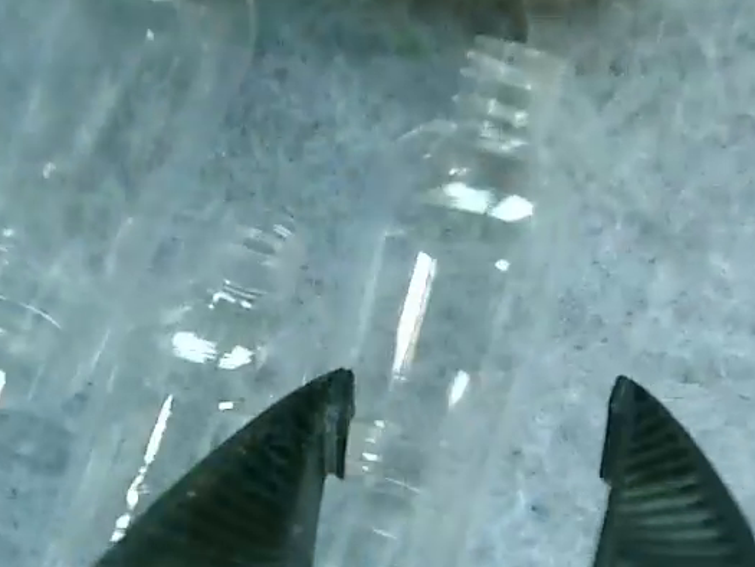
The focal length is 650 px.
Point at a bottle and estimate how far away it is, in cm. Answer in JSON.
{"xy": [433, 360], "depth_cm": 15.4}
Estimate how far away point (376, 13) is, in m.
0.132
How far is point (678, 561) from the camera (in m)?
0.080
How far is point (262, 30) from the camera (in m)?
0.134
